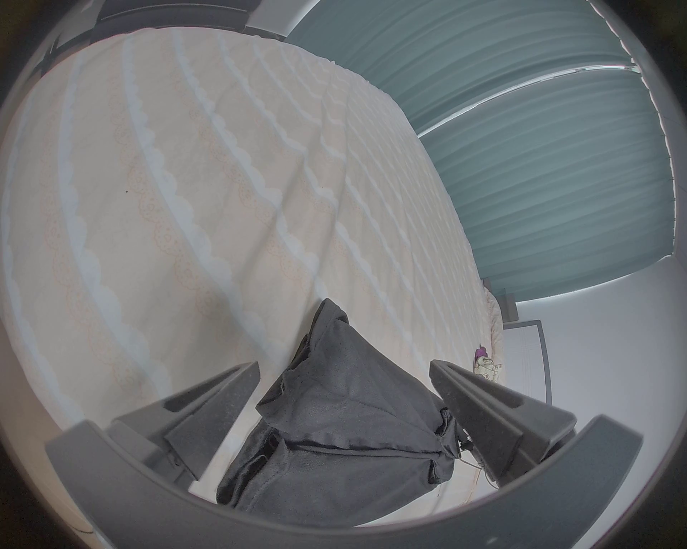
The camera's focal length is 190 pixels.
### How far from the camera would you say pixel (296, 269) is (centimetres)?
17

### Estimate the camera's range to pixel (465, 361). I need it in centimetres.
54

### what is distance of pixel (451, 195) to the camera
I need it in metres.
1.30

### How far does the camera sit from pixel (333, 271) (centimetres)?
21

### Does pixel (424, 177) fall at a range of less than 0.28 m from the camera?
no

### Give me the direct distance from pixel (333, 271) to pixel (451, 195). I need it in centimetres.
155

